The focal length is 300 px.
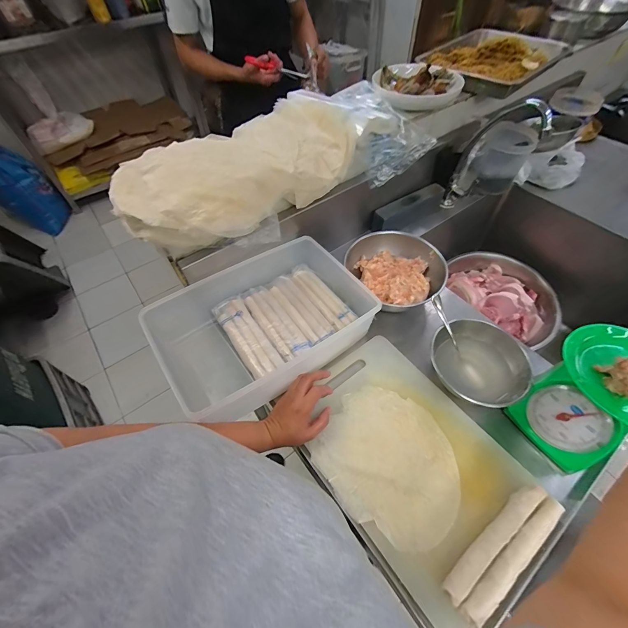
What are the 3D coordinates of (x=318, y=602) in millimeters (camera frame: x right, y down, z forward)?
(3, 183, 193)

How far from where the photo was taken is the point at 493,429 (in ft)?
1.834

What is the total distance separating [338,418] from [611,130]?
180.0cm

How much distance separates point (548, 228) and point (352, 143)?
85.1 cm

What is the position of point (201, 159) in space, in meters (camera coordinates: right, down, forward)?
(-0.200, -0.274, 0.539)

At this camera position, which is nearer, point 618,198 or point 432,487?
point 432,487

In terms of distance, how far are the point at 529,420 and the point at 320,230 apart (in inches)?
23.45

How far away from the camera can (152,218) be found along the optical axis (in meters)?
0.479

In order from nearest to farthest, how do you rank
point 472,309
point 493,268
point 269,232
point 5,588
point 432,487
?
point 5,588, point 432,487, point 269,232, point 472,309, point 493,268

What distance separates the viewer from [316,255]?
2.343ft

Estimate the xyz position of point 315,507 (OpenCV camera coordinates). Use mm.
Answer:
(1, 163, 257)

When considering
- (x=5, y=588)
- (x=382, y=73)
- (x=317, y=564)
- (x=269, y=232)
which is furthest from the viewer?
(x=382, y=73)

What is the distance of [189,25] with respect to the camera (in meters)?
1.075

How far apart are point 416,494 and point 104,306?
6.767ft

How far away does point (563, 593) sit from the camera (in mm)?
244

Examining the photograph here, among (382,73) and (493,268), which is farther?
(493,268)

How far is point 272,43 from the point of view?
1253 mm

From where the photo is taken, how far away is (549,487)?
19.94 inches

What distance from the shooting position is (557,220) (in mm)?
1030

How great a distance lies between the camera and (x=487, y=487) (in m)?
0.475

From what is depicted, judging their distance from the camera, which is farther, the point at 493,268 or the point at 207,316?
the point at 493,268

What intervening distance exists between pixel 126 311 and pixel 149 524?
6.429 ft

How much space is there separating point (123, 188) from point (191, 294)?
0.210 metres
